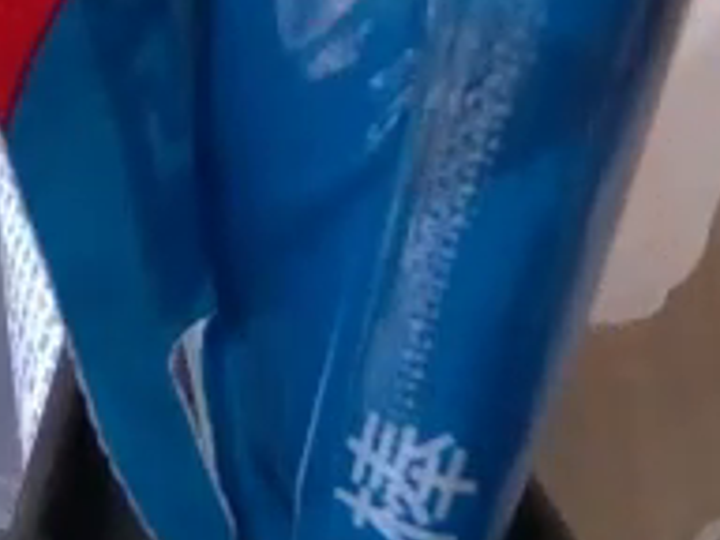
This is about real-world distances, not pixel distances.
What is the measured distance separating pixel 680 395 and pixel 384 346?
1.056 feet

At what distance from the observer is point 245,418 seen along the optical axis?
0.065 meters

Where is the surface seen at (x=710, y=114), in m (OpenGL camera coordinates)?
(0.080, 0.037, -0.306)

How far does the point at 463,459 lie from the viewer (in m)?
0.061

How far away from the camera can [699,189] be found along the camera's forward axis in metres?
0.314

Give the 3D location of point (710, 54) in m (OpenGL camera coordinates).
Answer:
(0.078, 0.049, -0.299)

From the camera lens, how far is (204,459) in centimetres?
6.5

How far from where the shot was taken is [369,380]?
0.059 meters

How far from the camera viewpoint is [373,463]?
0.201ft

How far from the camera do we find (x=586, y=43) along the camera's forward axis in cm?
5.1

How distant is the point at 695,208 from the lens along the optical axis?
1.036ft

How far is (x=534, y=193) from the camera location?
5.4 centimetres

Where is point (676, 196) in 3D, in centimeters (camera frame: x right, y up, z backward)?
(7.3, 1.8, -31.1)
